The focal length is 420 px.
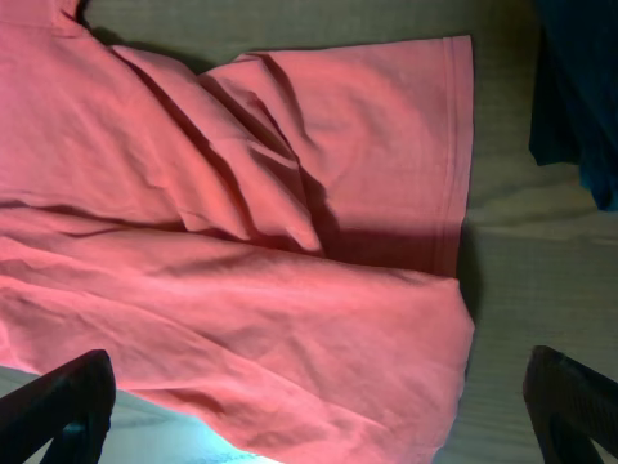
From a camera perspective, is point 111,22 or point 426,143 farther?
point 111,22

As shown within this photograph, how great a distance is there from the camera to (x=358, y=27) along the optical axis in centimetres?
30.5

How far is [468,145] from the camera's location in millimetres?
293

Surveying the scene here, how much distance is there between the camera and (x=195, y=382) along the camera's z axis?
1.096 feet

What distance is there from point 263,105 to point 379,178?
0.10 m

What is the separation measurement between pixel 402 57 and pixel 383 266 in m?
0.15

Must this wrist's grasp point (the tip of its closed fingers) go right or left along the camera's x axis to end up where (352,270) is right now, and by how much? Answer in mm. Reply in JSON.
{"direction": "right", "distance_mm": 28}

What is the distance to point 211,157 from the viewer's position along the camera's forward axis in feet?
1.04

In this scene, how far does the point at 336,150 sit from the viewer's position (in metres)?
0.31

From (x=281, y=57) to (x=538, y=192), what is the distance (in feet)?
0.69

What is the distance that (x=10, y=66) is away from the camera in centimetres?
36.0

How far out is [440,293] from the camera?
259mm

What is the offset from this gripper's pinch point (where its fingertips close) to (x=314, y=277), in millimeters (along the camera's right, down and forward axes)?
(3, -3, 192)

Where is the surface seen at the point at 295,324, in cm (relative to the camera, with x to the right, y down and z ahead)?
(-1.0, 6.8, 30.9)

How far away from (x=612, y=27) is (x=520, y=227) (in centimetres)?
13.6

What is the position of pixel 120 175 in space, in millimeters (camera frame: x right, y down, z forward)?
(-155, -46, 345)

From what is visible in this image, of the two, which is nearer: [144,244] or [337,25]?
[337,25]

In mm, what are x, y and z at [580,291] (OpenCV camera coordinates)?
(188, 42, 285)

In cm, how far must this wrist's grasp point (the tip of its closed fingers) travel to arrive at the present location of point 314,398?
22.7

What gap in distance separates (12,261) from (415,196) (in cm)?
34.7

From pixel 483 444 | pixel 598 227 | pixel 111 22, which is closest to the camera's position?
pixel 598 227

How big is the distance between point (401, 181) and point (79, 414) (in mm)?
258

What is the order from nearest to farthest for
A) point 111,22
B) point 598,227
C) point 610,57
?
point 610,57 → point 598,227 → point 111,22

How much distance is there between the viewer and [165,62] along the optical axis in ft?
1.06

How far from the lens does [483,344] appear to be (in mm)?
299

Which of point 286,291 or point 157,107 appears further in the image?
point 157,107

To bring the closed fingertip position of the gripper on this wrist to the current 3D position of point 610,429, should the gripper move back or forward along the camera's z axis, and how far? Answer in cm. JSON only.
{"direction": "back", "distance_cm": 2.7}
